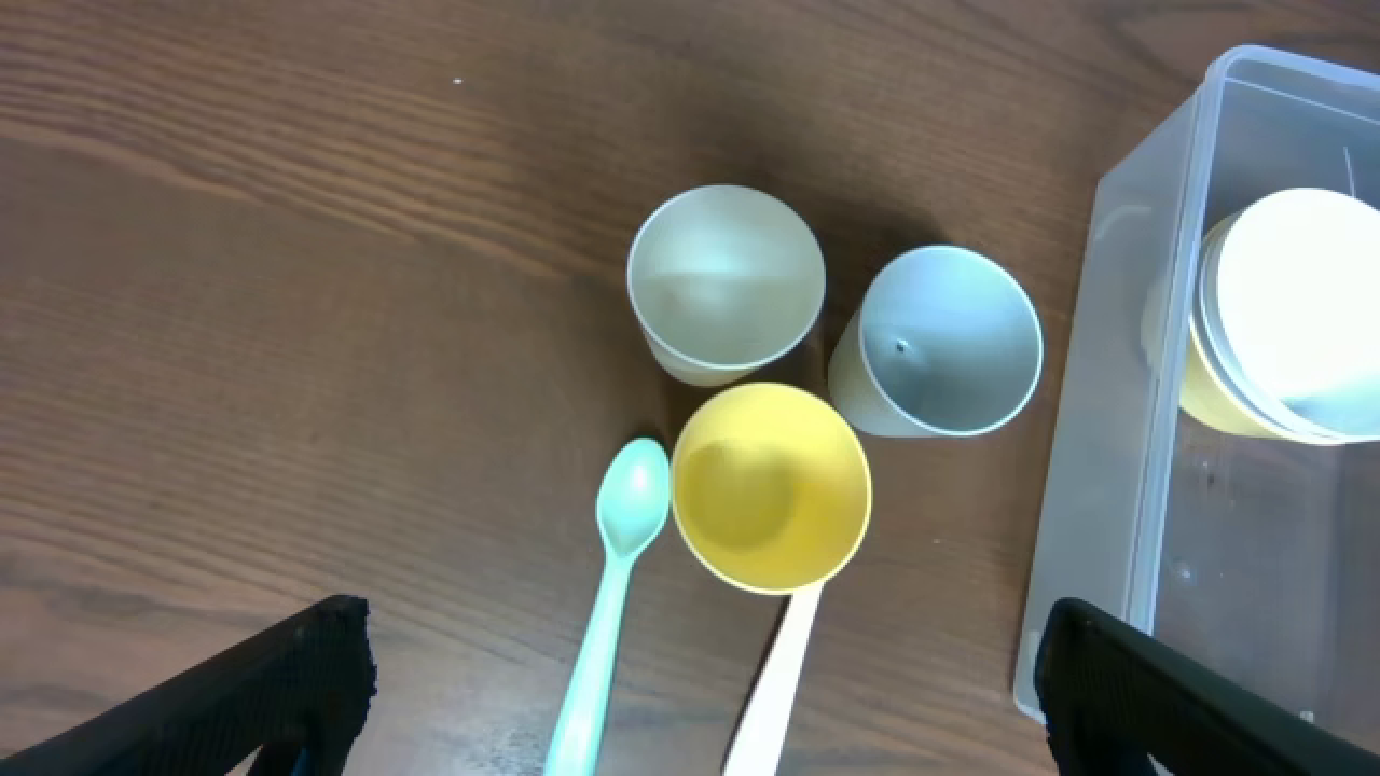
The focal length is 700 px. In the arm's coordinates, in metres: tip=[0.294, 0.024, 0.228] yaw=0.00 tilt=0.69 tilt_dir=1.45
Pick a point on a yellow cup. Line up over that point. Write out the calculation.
Yellow cup: pixel (768, 462)
Going straight down, the gripper lands at: (634, 577)
Gap right in the picture ≈ 0.062 m
Gap up in the picture ≈ 0.055 m
Picture right, in the arm's axes = (cos(yaw), sin(yaw)) = (cos(0.00), sin(0.00)) = (1.000, 0.000)
Picture up, in the arm's axes = (-sin(yaw), cos(yaw)) = (0.000, 1.000)
Move = gap right · picture right + gap up · picture up = 0.062 · (1.000, 0.000) + 0.055 · (0.000, 1.000) = (0.062, 0.055) m
Target = tip + move = (0.294, 0.024) + (0.062, 0.055) = (0.356, 0.079) m
Distance to move = √(0.062² + 0.055²) = 0.083 m
Lined up already (within 0.02 m)? 0.083 ≥ 0.02, so no
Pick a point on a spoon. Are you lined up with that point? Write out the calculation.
Spoon: pixel (635, 492)
Going straight down, the gripper lands at: (634, 577)
Gap right in the picture ≈ -0.001 m
Gap up in the picture ≈ 0.039 m
Picture right, in the arm's axes = (cos(yaw), sin(yaw)) = (cos(0.00), sin(0.00)) = (1.000, 0.000)
Picture up, in the arm's axes = (-sin(yaw), cos(yaw)) = (0.000, 1.000)
Move = gap right · picture right + gap up · picture up = -0.001 · (1.000, 0.000) + 0.039 · (0.000, 1.000) = (-0.001, 0.039) m
Target = tip + move = (0.294, 0.024) + (-0.001, 0.039) = (0.293, 0.063) m
Distance to move = √((-0.001)² + 0.039²) = 0.039 m
Lined up (within 0.02 m)? 0.039 ≥ 0.02, so no
